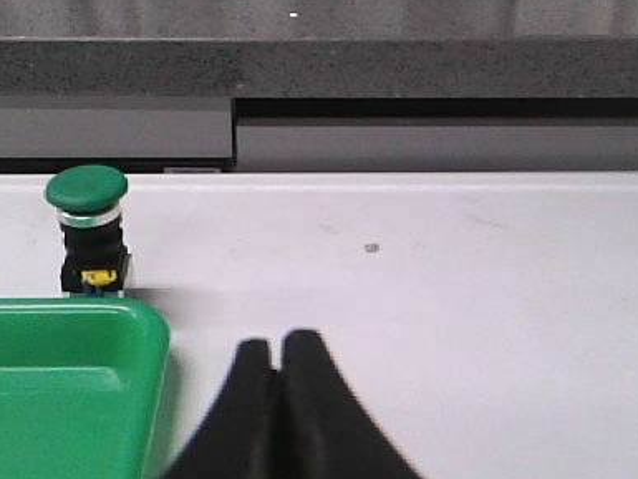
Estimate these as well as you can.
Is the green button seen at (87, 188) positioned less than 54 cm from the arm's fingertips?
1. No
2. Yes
2
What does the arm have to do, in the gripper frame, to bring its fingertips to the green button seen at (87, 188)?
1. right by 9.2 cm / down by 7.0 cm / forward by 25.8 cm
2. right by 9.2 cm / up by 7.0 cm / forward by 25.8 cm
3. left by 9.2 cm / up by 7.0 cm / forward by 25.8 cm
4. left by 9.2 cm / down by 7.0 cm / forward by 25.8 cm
4
